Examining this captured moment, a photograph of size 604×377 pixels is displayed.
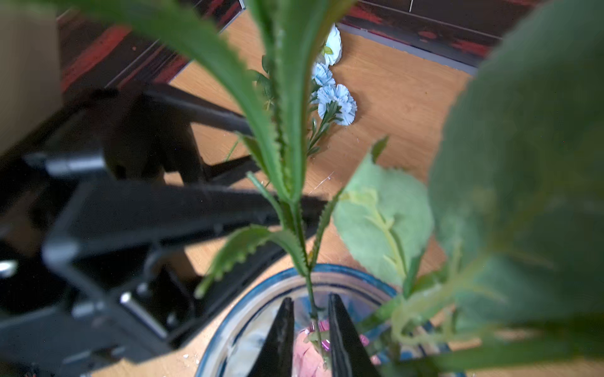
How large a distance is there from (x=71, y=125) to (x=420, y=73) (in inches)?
18.18

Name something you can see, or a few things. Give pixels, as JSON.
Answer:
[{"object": "thin green stalk", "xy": [309, 286]}]

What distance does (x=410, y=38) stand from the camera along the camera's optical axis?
1.354ft

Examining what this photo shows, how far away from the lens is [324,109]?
35.2 cm

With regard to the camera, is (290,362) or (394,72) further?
(394,72)

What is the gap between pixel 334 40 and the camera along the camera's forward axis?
0.366 meters

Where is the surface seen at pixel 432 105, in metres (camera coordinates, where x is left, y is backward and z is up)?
(-0.215, -0.358, 0.129)

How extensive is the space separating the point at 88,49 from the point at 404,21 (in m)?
0.639

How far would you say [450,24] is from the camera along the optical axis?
356 mm

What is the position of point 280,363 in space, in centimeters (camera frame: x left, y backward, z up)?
(0.8, -6.7, -5.2)

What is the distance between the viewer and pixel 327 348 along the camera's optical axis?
0.196m

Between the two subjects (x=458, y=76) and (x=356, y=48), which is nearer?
(x=458, y=76)

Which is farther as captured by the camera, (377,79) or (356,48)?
(356,48)

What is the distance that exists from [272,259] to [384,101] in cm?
36.8

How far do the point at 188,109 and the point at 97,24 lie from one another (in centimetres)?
55.8

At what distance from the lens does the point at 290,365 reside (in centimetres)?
8.1

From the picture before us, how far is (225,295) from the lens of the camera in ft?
0.280

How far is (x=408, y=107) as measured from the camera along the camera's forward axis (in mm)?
365
